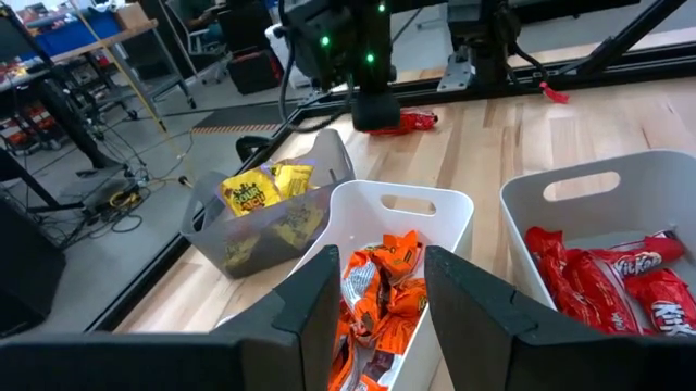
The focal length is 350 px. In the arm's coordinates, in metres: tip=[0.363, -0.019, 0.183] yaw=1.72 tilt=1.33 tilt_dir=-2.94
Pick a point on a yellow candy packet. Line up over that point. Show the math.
Yellow candy packet: pixel (250, 193)
Where the gripper would land: below the picture
Gap right in the picture ≈ -0.162 m
Gap up in the picture ≈ 0.270 m
Picture right, in the arm's axes = (cos(yaw), sin(yaw)) = (cos(1.72), sin(1.72)) = (-0.149, 0.989)
Picture up, in the arm's axes = (-sin(yaw), cos(yaw)) = (-0.989, -0.149)
Move = gap right × picture right + gap up × picture up = -0.162 × (-0.149, 0.989) + 0.270 × (-0.989, -0.149) = (-0.243, -0.200) m
Target = tip + move = (0.363, -0.019) + (-0.243, -0.200) = (0.120, -0.219) m
Distance to move = √((-0.243)² + (-0.200)²) = 0.315 m
Lined up already (within 0.02 m)? 0.315 ≥ 0.02, so no
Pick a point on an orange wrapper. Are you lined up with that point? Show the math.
Orange wrapper: pixel (409, 297)
Where the gripper would land: below the picture
Gap right in the picture ≈ 0.001 m
Gap up in the picture ≈ 0.108 m
Picture right, in the arm's axes = (cos(yaw), sin(yaw)) = (cos(1.72), sin(1.72)) = (-0.149, 0.989)
Picture up, in the arm's axes = (-sin(yaw), cos(yaw)) = (-0.989, -0.149)
Move = gap right × picture right + gap up × picture up = 0.001 × (-0.149, 0.989) + 0.108 × (-0.989, -0.149) = (-0.107, -0.015) m
Target = tip + move = (0.363, -0.019) + (-0.107, -0.015) = (0.256, -0.034) m
Distance to move = √((-0.107)² + (-0.015)²) = 0.108 m
Lined up (within 0.02 m)? 0.108 ≥ 0.02, so no
